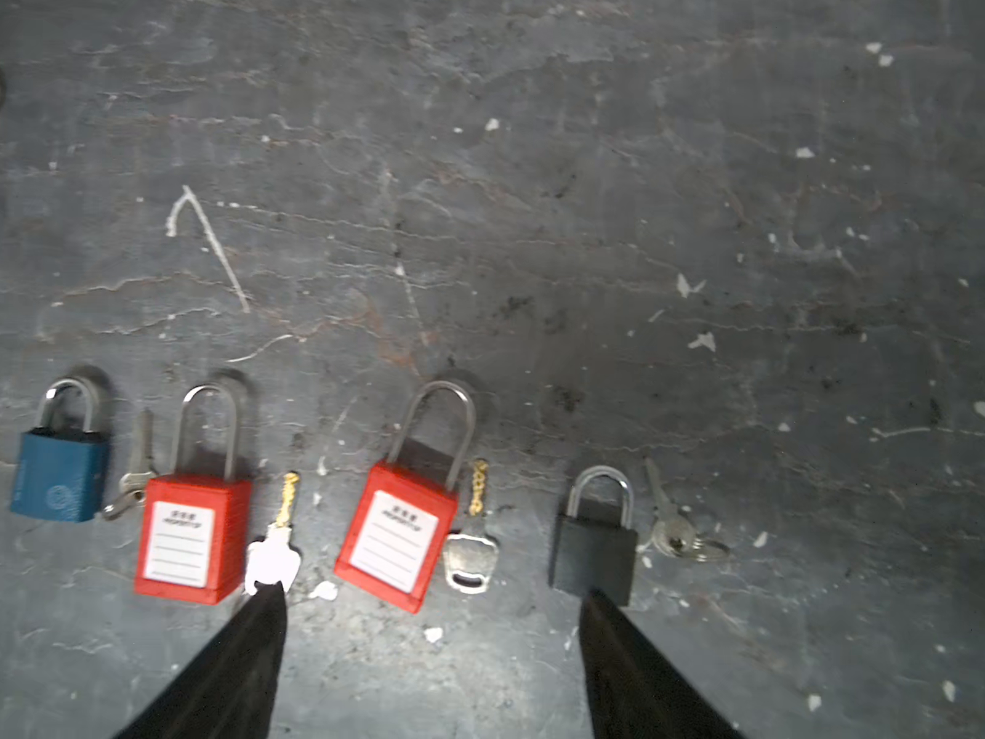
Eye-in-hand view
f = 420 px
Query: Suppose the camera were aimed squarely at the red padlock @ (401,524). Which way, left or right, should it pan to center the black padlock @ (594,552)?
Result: right
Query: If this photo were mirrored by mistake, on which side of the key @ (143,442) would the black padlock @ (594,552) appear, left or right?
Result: left
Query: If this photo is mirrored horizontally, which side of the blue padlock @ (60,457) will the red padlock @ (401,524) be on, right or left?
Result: left
